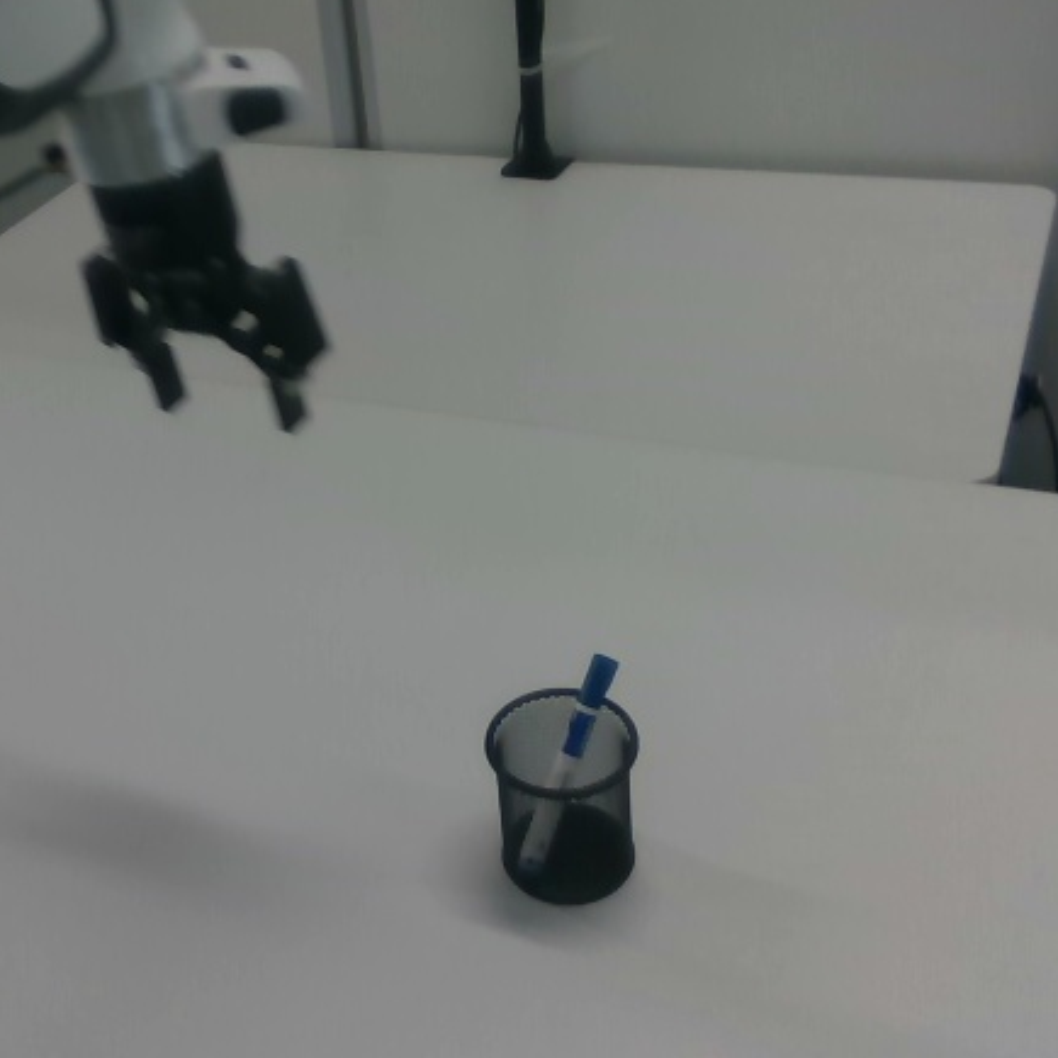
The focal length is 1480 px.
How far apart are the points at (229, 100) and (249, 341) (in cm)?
13.4
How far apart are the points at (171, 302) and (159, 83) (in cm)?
14.2
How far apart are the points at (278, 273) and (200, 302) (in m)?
0.050
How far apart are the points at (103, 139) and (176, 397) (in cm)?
20.5
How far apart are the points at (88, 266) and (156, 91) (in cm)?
15.1
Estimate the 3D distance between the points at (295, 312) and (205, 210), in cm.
7.3
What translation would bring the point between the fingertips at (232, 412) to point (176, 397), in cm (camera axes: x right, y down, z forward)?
-3.6, -1.0, 2.4
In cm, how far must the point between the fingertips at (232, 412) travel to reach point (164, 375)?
4.9
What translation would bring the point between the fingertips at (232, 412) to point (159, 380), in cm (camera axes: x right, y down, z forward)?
-4.5, -1.9, 0.9
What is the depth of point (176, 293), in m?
0.827
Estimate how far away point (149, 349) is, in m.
0.880
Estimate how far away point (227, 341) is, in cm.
81.9
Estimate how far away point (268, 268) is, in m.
0.792
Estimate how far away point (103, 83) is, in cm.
72.3
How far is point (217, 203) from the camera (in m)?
0.783
